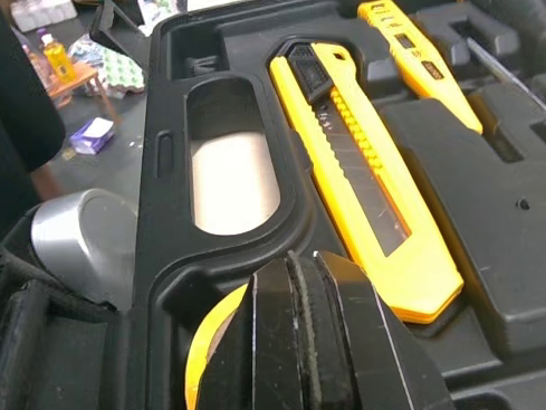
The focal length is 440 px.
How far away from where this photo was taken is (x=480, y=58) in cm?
18.0

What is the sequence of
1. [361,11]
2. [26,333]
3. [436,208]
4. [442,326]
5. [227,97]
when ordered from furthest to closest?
[361,11], [227,97], [436,208], [442,326], [26,333]

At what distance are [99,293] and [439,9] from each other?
282 millimetres

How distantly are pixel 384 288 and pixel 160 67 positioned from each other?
0.139 meters

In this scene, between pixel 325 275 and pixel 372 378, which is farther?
pixel 325 275

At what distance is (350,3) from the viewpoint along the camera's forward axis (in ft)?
0.743

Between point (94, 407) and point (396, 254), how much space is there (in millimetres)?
80

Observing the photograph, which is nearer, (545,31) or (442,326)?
(442,326)

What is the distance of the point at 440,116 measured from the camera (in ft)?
0.494

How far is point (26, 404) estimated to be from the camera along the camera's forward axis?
76 millimetres

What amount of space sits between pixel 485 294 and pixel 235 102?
4.82 inches

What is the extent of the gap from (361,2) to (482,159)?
0.131 m

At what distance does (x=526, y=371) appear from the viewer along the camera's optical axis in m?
0.096

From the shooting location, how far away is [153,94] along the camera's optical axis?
7.02 inches

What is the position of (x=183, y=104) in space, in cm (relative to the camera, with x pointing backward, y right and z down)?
(-16.8, -3.4, -3.8)

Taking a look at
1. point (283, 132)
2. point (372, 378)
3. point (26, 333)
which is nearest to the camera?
point (372, 378)

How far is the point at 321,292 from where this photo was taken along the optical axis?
0.075 m

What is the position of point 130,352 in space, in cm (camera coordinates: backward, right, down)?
(-9.6, -3.2, 3.3)

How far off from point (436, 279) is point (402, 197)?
0.029 m

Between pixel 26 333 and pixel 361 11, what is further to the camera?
pixel 361 11

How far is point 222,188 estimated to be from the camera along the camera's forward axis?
0.166 m

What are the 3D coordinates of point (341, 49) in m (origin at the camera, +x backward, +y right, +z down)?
(-0.196, 0.030, -0.068)

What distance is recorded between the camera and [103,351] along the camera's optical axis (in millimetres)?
94
